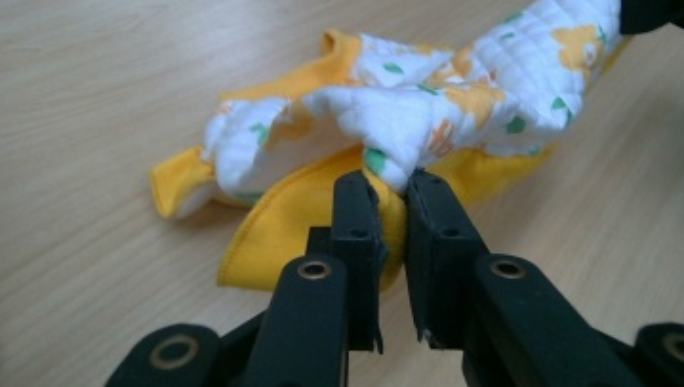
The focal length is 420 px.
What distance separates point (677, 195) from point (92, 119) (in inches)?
15.35

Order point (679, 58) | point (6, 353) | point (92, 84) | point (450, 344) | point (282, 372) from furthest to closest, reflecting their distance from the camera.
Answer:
1. point (679, 58)
2. point (92, 84)
3. point (6, 353)
4. point (450, 344)
5. point (282, 372)

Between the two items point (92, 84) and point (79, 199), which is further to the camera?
point (92, 84)

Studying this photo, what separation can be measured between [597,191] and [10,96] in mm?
385

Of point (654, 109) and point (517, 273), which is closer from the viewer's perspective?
point (517, 273)

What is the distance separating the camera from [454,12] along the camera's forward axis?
1.245 feet

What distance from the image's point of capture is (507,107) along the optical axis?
151 millimetres

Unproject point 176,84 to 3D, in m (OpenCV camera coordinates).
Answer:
(-0.114, -0.075, 0.282)

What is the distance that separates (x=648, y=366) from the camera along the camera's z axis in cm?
5.6

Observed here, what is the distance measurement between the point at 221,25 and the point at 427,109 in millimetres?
258

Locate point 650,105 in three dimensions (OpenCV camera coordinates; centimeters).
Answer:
(25.3, -7.2, 33.3)

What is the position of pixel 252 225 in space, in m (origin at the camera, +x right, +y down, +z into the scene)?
(-0.029, 0.010, 0.135)

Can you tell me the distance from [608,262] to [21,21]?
0.430m

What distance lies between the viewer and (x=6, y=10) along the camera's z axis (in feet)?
0.997

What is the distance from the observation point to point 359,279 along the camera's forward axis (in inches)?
3.06

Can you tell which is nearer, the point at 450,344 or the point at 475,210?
the point at 450,344

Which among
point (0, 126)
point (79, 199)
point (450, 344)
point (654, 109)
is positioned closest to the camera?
point (450, 344)

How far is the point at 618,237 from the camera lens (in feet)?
0.832

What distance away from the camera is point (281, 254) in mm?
135

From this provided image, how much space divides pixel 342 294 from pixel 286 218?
0.241 feet

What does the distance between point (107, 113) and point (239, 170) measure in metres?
0.136

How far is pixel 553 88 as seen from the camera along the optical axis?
0.526ft

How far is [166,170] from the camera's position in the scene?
0.222 meters
